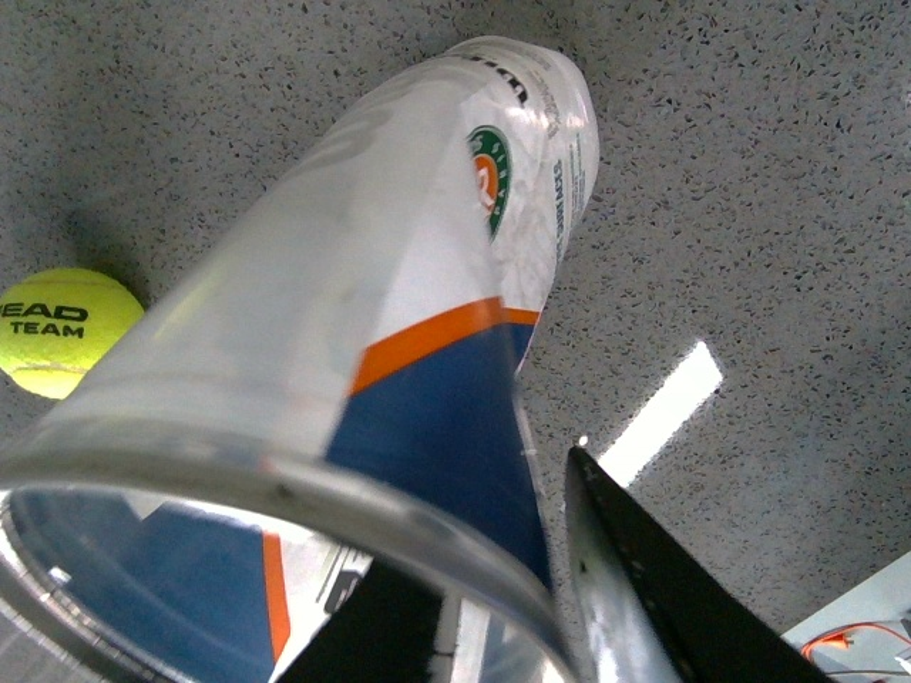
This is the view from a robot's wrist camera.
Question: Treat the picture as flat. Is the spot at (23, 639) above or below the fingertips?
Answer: The spot at (23, 639) appears below the fingertips in the picture.

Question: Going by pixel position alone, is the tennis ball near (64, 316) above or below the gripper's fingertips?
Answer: The tennis ball near (64, 316) appears above the gripper's fingertips in the photo.

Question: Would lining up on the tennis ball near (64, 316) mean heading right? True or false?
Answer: False

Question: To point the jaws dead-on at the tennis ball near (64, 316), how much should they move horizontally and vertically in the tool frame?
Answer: It's 19.0 centimeters to the left and 4.8 centimeters down in the gripper's frame.

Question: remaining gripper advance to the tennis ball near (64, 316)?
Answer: The tennis ball near (64, 316): 15.8 centimeters.

